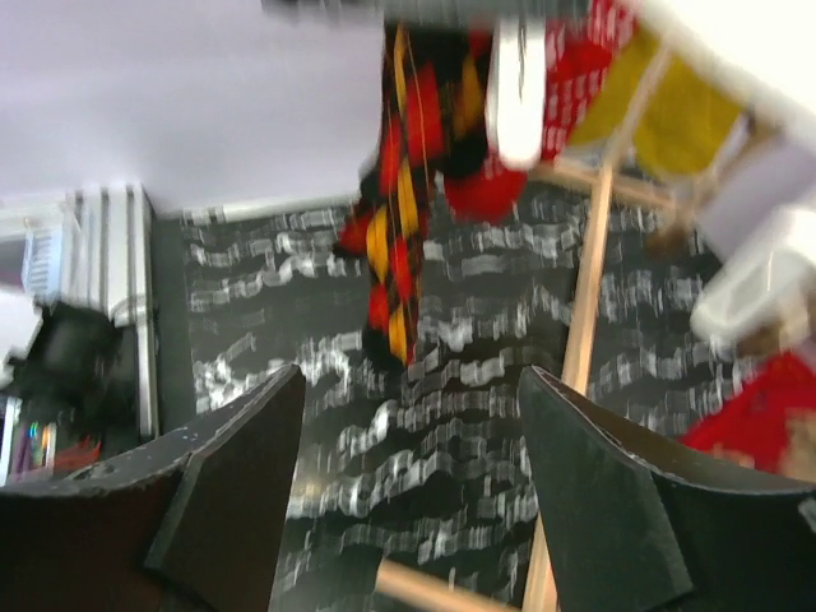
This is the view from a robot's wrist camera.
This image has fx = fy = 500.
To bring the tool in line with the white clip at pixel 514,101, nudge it right.
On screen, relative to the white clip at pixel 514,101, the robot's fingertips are lower.
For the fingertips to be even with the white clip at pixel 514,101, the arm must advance 7.5 cm.
